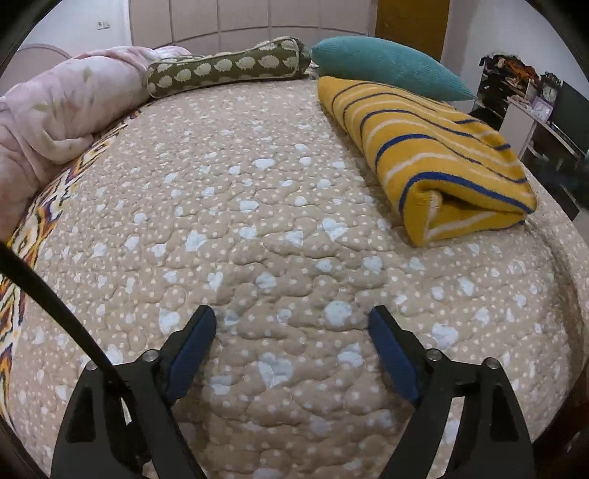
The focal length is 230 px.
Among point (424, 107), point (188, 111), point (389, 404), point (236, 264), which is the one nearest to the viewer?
point (389, 404)

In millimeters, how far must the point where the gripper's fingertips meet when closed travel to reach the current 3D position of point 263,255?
35

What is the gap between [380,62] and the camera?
1.132 feet

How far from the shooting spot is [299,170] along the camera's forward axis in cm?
19.3

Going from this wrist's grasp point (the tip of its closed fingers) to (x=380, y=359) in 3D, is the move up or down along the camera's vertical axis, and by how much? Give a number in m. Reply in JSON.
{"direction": "down", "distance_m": 0.021}

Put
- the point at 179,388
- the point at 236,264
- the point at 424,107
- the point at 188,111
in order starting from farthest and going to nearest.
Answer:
the point at 188,111
the point at 424,107
the point at 236,264
the point at 179,388

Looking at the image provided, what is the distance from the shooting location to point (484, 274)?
0.124 m

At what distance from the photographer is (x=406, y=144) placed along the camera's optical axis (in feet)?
0.437

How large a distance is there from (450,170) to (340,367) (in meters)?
0.139

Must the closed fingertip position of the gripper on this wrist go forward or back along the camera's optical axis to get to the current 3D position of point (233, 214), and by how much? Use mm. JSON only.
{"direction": "forward", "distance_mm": 29}

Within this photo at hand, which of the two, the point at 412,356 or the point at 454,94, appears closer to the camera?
the point at 412,356

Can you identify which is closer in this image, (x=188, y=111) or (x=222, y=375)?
(x=222, y=375)

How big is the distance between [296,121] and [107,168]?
0.866ft

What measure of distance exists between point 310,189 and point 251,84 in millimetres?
413

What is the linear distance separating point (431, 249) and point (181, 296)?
0.545 feet

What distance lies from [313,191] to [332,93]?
0.153 metres

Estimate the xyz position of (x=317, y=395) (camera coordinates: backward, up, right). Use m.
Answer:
(-0.088, -0.068, 0.012)

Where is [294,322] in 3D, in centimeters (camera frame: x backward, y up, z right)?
(-11.1, -3.8, 0.1)

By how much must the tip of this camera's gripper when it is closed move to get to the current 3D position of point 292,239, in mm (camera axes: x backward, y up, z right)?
(-13, 40, 0)

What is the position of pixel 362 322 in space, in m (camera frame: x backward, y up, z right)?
(-0.110, -0.039, 0.036)

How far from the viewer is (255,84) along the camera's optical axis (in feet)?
1.365

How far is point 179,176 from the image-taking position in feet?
0.631

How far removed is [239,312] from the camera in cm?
11.5

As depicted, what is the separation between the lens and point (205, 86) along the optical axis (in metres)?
0.425

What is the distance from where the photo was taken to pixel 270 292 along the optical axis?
12.2cm

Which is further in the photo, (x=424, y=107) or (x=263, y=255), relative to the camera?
(x=424, y=107)

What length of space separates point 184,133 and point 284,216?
0.221 m
